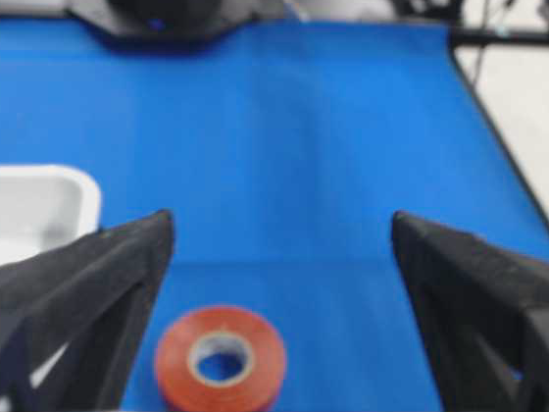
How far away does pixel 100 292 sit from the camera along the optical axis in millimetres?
119

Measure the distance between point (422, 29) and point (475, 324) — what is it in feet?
2.216

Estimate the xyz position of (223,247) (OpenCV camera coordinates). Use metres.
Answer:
(-0.038, 0.031, 0.460)

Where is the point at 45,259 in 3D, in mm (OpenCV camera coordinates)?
(-44, 10, 120)

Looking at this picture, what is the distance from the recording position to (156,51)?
2.081 feet

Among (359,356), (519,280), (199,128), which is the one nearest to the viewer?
(519,280)

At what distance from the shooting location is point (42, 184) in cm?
41.6

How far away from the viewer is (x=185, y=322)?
380 millimetres

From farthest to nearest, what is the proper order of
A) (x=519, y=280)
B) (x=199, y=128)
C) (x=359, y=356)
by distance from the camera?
(x=199, y=128) > (x=359, y=356) > (x=519, y=280)

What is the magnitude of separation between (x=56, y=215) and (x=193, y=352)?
0.144 meters

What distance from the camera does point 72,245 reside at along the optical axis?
13.0 centimetres

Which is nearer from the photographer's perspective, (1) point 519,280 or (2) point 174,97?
(1) point 519,280

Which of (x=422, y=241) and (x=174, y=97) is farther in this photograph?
(x=174, y=97)

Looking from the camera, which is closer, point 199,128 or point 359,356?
point 359,356

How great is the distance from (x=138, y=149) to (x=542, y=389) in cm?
47.2

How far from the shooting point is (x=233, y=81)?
0.611 meters

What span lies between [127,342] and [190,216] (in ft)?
1.130

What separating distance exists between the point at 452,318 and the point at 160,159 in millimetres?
415

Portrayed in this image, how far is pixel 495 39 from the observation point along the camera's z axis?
0.729 meters

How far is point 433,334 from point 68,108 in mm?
489

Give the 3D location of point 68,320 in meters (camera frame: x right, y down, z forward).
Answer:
(-0.035, 0.019, 0.105)

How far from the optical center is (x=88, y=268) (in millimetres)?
115

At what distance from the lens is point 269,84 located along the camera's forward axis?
612mm
